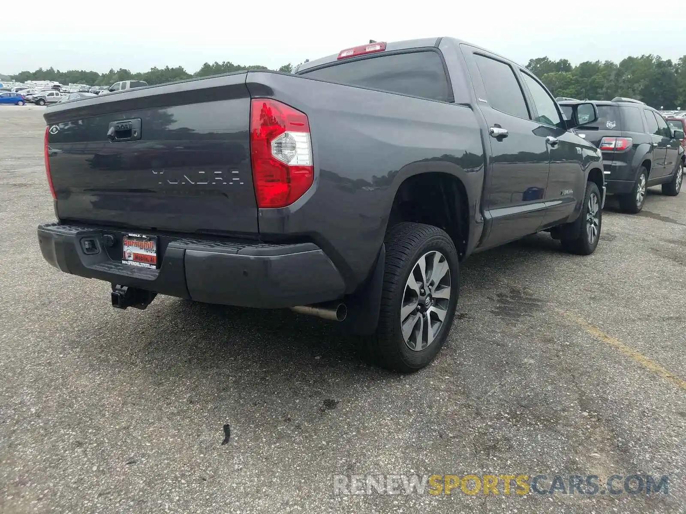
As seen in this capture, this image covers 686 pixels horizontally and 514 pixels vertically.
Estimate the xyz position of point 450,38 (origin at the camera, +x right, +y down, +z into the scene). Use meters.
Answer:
(0.71, -1.45, 3.44)

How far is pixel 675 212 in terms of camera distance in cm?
876

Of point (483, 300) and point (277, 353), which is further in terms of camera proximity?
point (483, 300)

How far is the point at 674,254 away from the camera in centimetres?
575

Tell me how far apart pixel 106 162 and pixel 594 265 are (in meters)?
4.57

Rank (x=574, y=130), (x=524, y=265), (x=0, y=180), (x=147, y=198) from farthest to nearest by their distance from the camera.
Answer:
(x=0, y=180)
(x=574, y=130)
(x=524, y=265)
(x=147, y=198)

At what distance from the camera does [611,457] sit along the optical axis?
218 centimetres

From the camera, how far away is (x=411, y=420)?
7.94ft

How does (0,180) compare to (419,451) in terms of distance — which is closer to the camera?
(419,451)

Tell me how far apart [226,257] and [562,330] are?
8.17 feet

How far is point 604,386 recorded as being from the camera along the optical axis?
2775 mm

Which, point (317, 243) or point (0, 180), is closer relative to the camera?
point (317, 243)

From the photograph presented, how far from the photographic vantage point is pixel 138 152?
2.42 metres

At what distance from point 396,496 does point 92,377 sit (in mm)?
1769

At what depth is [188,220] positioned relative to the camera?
233cm

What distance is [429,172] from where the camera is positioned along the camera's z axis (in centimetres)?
282

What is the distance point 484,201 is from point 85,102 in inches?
93.8

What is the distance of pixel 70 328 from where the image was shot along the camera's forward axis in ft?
11.2

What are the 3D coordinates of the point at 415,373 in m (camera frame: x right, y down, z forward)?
(0.40, 0.65, 2.88)

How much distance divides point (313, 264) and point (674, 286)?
12.7ft

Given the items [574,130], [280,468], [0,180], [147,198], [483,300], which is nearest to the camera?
[280,468]

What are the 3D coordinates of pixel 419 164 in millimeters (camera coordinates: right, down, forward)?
(389, -472, 2643)

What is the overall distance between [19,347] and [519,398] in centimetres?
289
